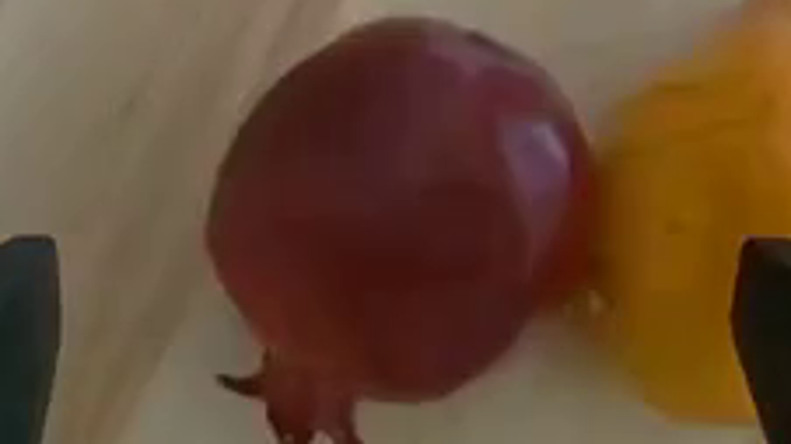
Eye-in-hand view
1. Ignore everything else; how wide is the small red pomegranate (cm)? Just the number.
4.2
